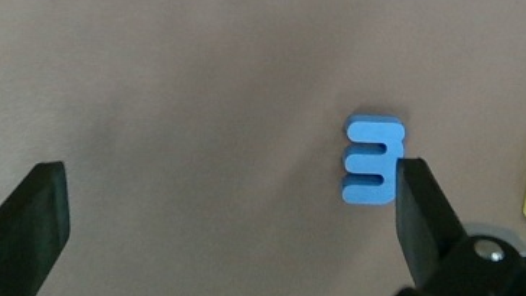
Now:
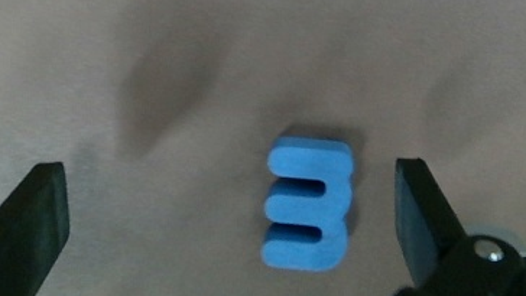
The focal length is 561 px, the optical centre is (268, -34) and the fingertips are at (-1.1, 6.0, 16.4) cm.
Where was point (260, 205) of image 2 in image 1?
[340, 162]
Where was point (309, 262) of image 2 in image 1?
[375, 198]
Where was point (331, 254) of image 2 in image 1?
[390, 192]
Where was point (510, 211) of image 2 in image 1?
[505, 159]
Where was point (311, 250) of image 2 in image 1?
[376, 190]
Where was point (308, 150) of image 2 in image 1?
[374, 123]
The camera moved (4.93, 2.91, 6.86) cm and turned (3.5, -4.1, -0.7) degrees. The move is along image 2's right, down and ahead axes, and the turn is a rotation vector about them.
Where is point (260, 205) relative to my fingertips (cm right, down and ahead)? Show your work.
In image 1: (340, 162)
Lens distortion: small
With the camera's turn undone = (340, 162) rotated by (-3.5, 4.1, 0.7) degrees = (381, 205)
Shift in x = 381 − 260 = 121 px
Pixels from centre = 381 − 268 = 113 px
Depth = (focal length × move right − pixels from centre × move ahead) / shift = (561 × 4.93 − 113 × 6.86) / 121 = (2765.73 − 775.18) / 121 = 1990.55 / 121 = 16.5 cm
Right of the camera = (x − centre x) × depth / focal length = (260 − 268) × 16.5 / 561 = -0.2 cm
Down from the camera = (y − centre y) × depth / focal length = (205 − (-34)) × 16.5 / 561 = 7.0 cm
From the fingertips = (right, down, depth) − fingertips = (-0.2, 7.0, 16.5) − (-1.1, 6.0, 16.4) = (0.9, 1.0, 0.1) cm
Between the fingers? maybe
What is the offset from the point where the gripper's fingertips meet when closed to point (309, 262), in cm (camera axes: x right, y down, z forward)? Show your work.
In image 1: (375, 198)
Lens distortion: small
With the camera's turn undone = (375, 198) rotated by (-3.5, 4.1, 0.7) degrees = (418, 245)
Shift in x = 418 − 309 = 109 px
Pixels from centre = 418 − 268 = 150 px
Depth = (focal length × move right − pixels from centre × move ahead) / shift = (561 × 4.93 − 150 × 6.86) / 109 = (2765.73 − 1029) / 109 = 1736.73 / 109 = 15.9 cm
Right of the camera = (x − centre x) × depth / focal length = (309 − 268) × 15.9 / 561 = 1.2 cm
Down from the camera = (y − centre y) × depth / focal length = (262 − (-34)) × 15.9 / 561 = 8.4 cm
From the fingertips = (right, down, depth) − fingertips = (1.2, 8.4, 15.9) − (-1.1, 6.0, 16.4) = (2.3, 2.4, -0.5) cm
Between the fingers? no
